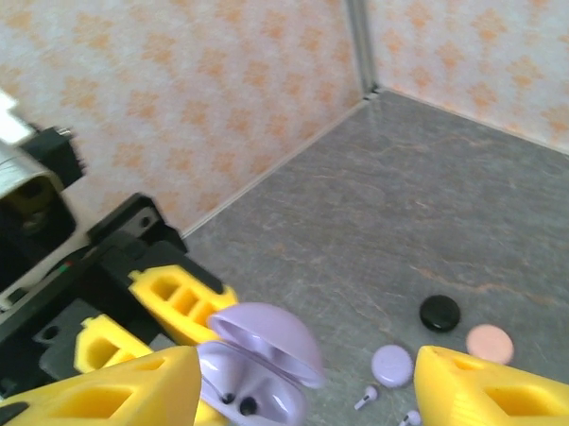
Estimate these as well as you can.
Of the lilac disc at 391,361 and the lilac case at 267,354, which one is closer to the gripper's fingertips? lilac case
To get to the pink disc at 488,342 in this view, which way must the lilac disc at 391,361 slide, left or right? right
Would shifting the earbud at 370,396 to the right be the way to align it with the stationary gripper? Nope.
